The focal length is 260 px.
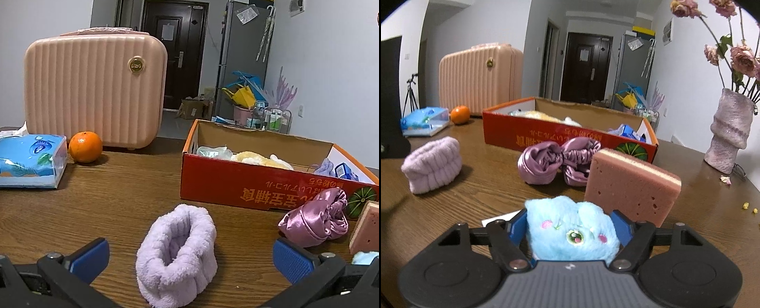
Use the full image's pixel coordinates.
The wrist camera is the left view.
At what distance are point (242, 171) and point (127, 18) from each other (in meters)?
4.086

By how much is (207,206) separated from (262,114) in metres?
1.849

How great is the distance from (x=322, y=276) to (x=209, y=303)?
157mm

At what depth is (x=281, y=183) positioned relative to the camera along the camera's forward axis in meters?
0.341

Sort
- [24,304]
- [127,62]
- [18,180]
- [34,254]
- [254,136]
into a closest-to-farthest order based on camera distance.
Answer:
[24,304]
[34,254]
[18,180]
[127,62]
[254,136]

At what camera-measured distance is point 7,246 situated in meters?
0.221

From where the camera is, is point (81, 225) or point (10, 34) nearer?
point (81, 225)

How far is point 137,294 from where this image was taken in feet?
0.657

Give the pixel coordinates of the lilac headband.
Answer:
(176, 257)

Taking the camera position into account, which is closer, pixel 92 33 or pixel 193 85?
pixel 92 33

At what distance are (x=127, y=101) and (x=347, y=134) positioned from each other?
1.208 metres

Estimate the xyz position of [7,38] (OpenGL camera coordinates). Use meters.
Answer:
(-2.178, 1.450, -2.296)

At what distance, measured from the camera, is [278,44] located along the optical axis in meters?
2.515

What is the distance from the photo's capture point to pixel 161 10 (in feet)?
13.920

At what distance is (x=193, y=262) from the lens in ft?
0.607

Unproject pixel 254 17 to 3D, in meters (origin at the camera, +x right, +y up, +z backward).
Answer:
(0.766, 1.643, -2.693)

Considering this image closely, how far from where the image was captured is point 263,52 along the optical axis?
112.07 inches

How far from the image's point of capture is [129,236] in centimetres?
27.7
